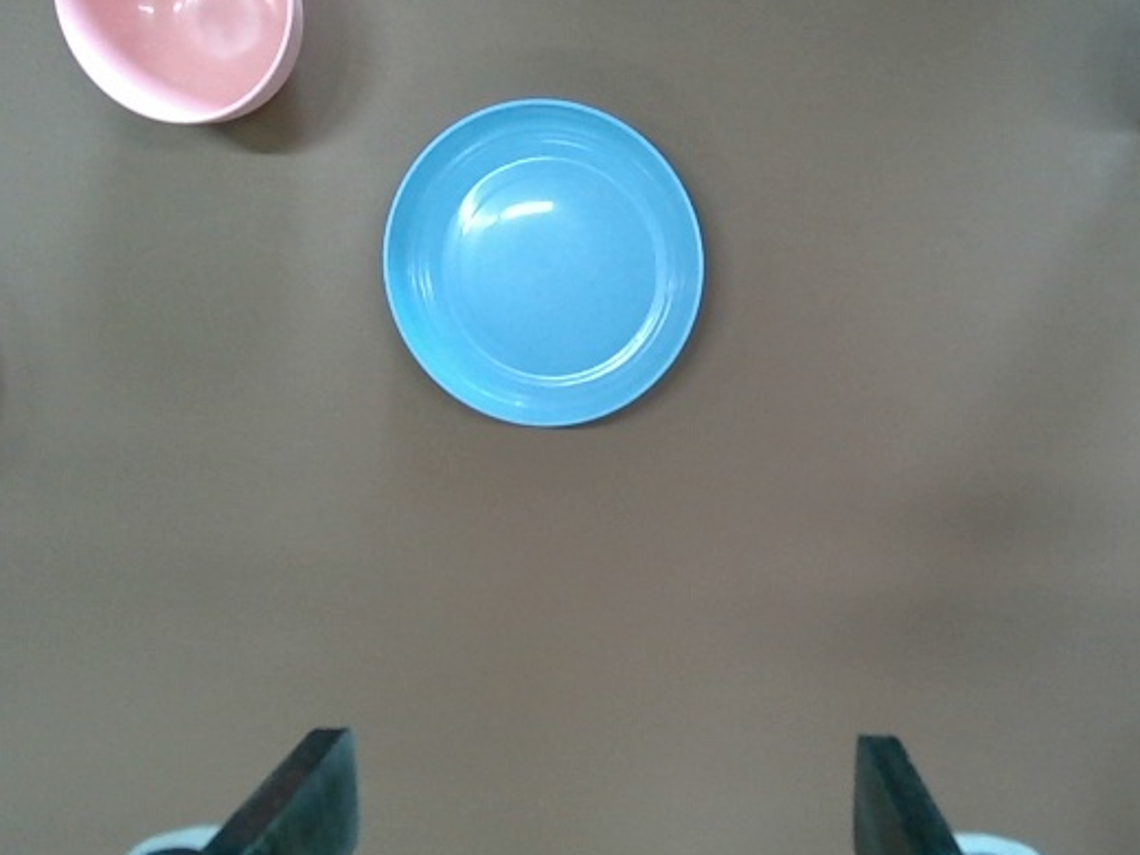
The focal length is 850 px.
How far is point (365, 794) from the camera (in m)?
0.61
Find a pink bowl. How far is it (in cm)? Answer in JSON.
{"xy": [178, 9], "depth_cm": 51.6}
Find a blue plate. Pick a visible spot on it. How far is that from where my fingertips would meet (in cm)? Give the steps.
Where the fingertips would meet: pixel (613, 755), depth ≈ 16.4 cm
Blue plate: pixel (544, 244), depth ≈ 54.0 cm
Ahead = object depth - fingertip depth = 54.0 - 16.4 = 37.6 cm
Right of the fingertips ≈ -6.9 cm
Down from the fingertips ≈ -18.8 cm
Straight-line distance = √(ahead² + right² + down²) = √(37.6² + (-6.9)² + (-18.8)²) = 42.6 cm
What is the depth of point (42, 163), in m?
0.54
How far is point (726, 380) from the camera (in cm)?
55.7
